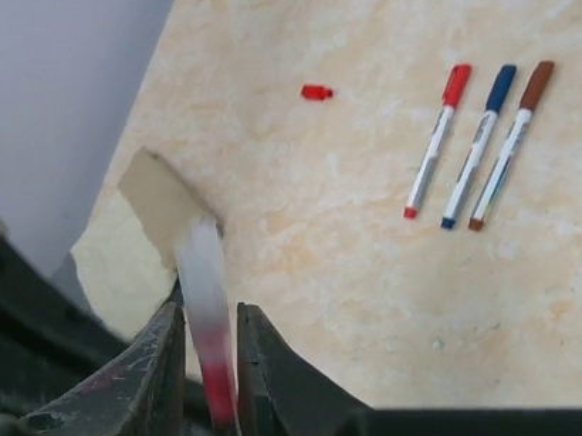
Input: Pushing it toward the image centre, which direction does the red cap at (459, 75) go: left or right?
[A] right
[B] left
Output: [B]
Input: To bring the red cap at (459, 75) to the middle of the view, should the viewport pan right or left?
[A] right
[B] left
Output: [A]
